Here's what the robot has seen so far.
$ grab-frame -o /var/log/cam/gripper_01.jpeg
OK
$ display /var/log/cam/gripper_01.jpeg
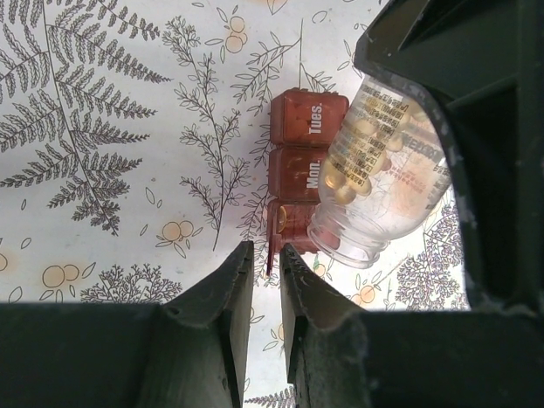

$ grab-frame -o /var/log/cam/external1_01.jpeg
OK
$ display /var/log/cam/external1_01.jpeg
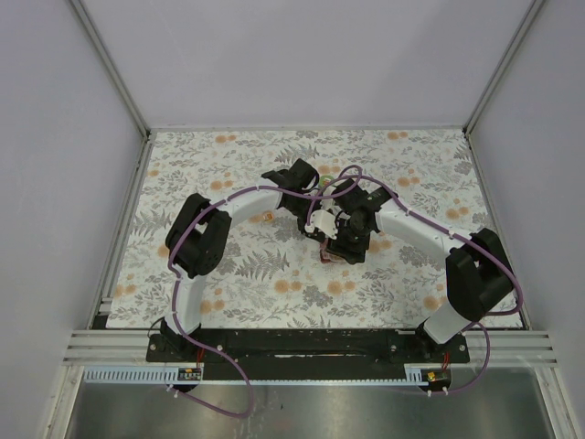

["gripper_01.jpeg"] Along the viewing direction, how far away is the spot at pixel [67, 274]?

0.167 m

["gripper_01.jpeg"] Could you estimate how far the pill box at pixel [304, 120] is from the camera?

0.167 m

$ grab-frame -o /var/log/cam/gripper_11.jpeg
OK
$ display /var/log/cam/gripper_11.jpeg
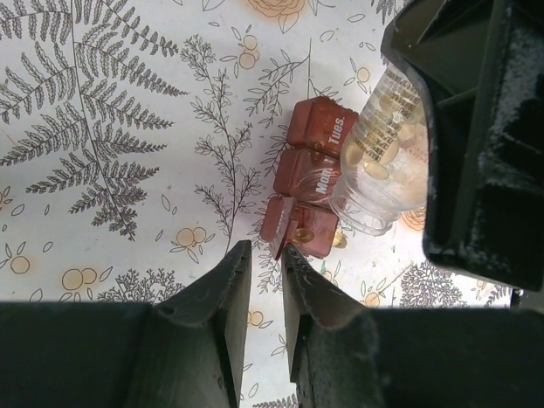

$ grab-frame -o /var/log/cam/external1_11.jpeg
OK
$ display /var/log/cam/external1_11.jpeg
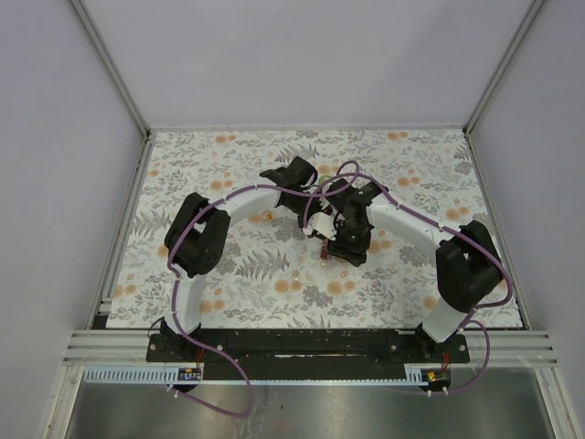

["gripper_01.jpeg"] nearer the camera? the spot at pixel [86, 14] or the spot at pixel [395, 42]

the spot at pixel [395, 42]

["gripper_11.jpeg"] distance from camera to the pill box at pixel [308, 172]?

0.180 m

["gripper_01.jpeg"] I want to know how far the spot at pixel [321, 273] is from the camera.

0.216 m

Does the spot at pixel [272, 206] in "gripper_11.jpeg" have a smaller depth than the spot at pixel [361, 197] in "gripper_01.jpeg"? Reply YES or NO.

NO

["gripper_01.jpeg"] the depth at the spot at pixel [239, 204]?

0.193 m

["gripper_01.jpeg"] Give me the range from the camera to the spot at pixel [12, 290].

0.160 m

